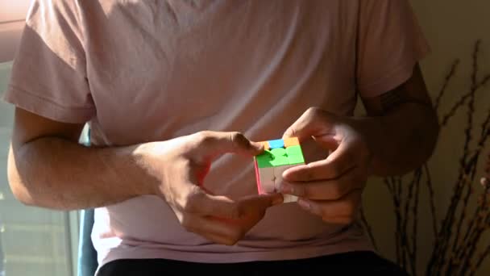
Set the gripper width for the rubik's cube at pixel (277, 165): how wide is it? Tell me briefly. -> That'd be about 2.2 inches.
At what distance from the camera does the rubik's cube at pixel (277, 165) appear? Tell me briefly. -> Approximately 42.2 inches.
